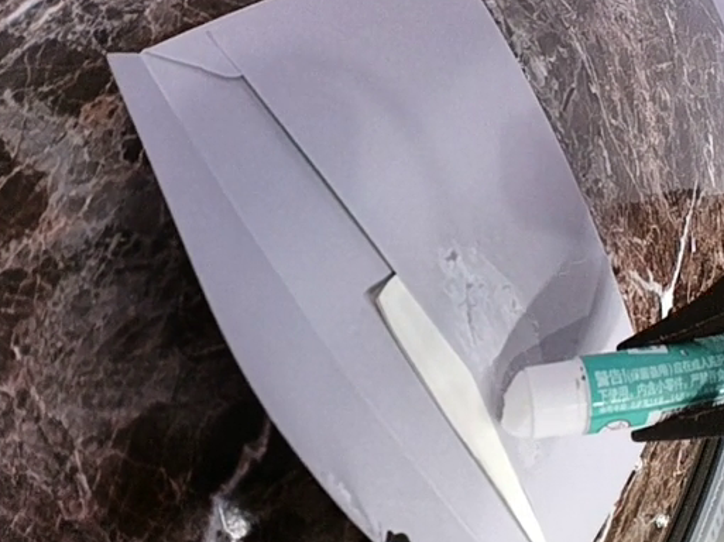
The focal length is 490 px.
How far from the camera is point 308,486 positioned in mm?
102

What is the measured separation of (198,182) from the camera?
0.094m

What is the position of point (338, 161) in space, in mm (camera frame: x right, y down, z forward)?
(-6, -25, 110)

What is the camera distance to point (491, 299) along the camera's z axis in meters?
0.133

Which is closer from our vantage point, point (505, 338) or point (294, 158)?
point (294, 158)

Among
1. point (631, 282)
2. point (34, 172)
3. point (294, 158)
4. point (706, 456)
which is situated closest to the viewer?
point (34, 172)

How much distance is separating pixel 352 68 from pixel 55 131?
0.232 feet

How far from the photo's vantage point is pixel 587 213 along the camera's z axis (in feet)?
0.548

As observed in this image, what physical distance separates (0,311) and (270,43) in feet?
0.267

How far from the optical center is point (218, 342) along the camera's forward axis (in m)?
0.094

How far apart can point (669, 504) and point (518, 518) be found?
15.0 cm

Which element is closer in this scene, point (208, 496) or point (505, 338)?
point (208, 496)

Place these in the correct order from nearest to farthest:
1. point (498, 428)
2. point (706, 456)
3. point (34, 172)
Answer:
point (34, 172), point (498, 428), point (706, 456)

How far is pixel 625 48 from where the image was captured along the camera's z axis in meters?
0.206

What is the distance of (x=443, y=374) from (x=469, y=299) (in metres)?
0.021

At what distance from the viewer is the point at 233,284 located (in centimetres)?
9.7

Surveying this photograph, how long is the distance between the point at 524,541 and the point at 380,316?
0.099 metres

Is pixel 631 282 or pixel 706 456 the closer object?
pixel 631 282

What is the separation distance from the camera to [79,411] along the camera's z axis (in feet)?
0.256

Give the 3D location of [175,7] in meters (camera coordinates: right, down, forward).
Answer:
(-0.042, -0.059, 0.092)

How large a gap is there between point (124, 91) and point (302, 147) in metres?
0.041

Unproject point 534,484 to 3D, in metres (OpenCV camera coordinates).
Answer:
(0.057, 0.070, 0.143)

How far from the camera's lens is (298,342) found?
10.3cm
